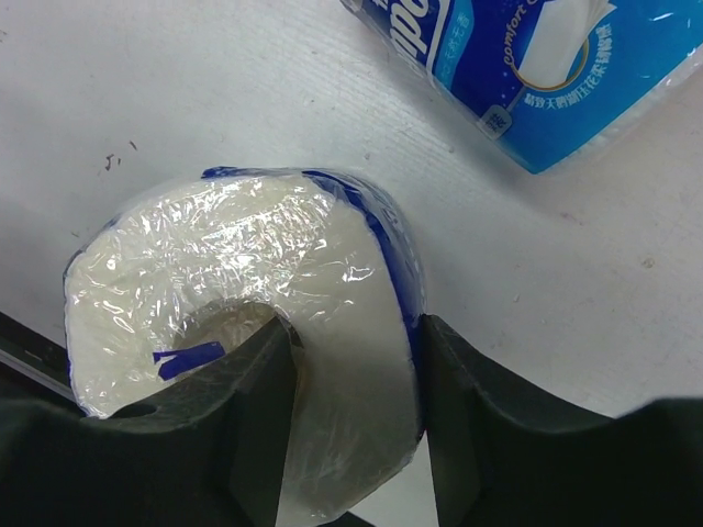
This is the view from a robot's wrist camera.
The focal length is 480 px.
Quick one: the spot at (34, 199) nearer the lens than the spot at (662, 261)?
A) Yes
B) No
B)
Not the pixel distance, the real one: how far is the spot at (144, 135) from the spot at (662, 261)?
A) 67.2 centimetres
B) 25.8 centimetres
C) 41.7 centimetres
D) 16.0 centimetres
B)
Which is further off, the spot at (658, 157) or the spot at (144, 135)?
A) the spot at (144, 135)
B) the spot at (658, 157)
A)
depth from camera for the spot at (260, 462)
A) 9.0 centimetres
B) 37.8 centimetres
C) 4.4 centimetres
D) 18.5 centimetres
A)
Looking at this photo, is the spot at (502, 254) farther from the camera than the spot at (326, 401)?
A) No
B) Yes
B)
